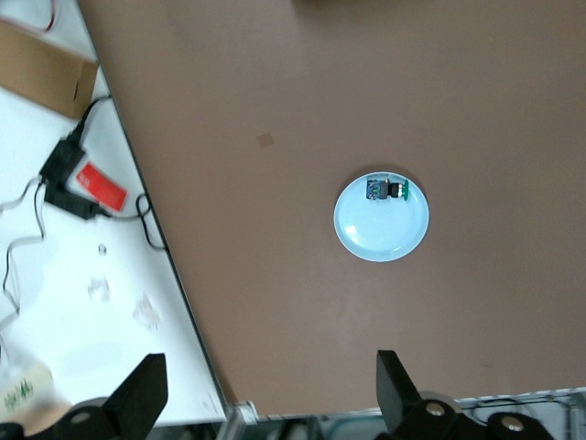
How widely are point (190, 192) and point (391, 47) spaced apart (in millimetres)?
479

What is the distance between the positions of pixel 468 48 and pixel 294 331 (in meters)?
0.66

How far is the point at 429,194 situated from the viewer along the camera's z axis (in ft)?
2.25

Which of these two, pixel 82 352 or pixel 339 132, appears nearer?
pixel 339 132

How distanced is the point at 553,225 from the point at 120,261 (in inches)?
36.23

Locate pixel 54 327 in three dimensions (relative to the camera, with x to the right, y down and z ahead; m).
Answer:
(-0.632, 0.271, 0.920)

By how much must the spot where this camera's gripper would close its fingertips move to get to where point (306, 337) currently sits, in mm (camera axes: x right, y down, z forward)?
(34, 202, 658)

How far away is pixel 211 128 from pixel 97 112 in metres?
0.25

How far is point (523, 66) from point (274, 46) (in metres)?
0.43

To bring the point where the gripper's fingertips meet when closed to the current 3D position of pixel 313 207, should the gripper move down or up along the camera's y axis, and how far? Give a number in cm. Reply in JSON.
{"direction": "up", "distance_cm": 9.5}

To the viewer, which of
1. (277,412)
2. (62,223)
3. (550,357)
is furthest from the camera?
(277,412)

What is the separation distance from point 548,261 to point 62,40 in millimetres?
1050

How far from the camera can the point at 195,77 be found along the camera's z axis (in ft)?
2.23

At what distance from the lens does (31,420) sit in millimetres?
944

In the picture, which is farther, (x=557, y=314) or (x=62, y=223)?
(x=62, y=223)

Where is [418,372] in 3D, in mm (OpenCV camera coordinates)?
(282, 341, 809)

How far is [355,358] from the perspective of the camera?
32.35 inches

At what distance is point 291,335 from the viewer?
826 millimetres

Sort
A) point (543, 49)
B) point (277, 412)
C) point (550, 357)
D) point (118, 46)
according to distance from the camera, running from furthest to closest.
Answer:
point (277, 412) → point (550, 357) → point (118, 46) → point (543, 49)

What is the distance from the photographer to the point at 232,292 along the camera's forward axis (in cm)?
81.4

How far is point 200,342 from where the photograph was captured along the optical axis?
87.1cm

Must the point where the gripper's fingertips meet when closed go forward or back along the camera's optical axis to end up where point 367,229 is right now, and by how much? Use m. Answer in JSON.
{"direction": "forward", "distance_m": 0.557}

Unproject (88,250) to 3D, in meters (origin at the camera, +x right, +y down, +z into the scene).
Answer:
(-0.490, 0.063, 0.833)

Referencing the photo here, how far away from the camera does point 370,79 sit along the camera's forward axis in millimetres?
639

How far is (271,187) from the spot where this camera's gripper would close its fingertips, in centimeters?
57.9

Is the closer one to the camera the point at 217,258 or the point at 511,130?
the point at 511,130

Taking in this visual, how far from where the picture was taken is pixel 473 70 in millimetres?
611
